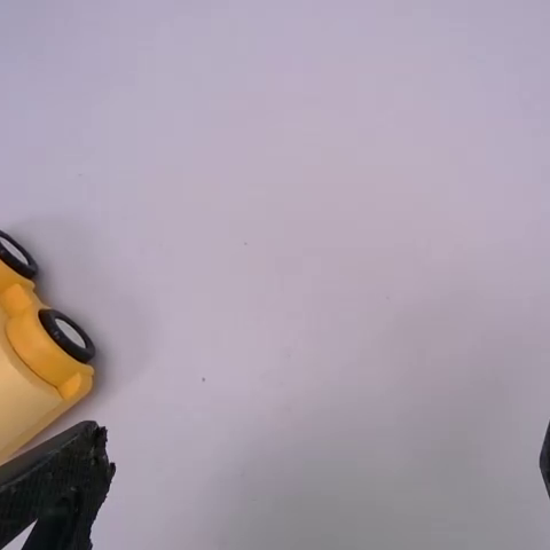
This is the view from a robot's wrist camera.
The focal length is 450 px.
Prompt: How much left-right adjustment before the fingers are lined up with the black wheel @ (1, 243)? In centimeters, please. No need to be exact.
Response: left 13

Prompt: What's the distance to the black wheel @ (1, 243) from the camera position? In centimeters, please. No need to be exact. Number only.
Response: 18

